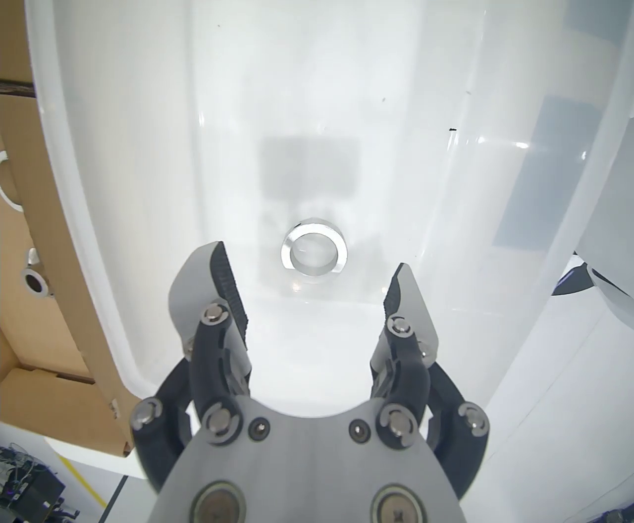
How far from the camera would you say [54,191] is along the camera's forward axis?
13.9 centimetres

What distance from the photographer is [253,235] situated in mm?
188

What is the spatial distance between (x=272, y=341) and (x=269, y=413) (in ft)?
0.582

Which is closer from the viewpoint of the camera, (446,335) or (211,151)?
(211,151)

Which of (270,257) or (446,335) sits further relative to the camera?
(446,335)

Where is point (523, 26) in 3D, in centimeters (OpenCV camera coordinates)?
(13.3, -14.8, 12.4)

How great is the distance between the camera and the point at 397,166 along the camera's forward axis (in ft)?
0.534

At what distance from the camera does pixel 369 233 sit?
18.4 centimetres

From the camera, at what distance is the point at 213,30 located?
0.135 metres

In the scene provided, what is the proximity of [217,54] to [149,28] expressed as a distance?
1.84 inches

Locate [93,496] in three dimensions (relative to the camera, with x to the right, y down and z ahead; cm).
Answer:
(-218.6, 234.5, 207.0)

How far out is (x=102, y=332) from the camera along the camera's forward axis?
18.7 centimetres

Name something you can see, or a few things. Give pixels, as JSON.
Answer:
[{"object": "clear plastic tray", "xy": [80, 209]}, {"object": "metal ring", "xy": [314, 250]}]

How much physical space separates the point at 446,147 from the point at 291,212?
0.116m

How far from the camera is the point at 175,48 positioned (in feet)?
0.455

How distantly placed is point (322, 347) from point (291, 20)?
0.825ft

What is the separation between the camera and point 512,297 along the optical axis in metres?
0.204

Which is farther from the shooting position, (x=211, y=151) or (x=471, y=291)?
(x=471, y=291)
